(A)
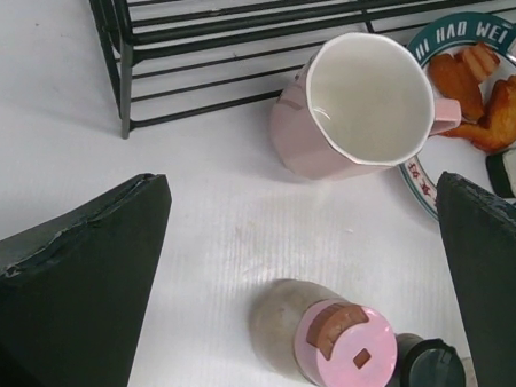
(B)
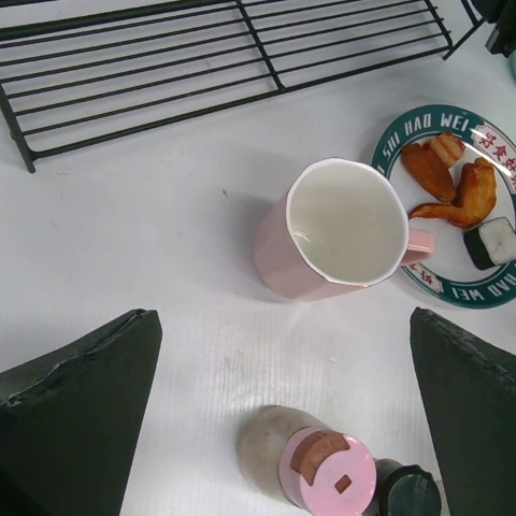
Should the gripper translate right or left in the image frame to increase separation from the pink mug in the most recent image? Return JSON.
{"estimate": "left"}

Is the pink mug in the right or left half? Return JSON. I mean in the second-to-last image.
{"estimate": "right"}

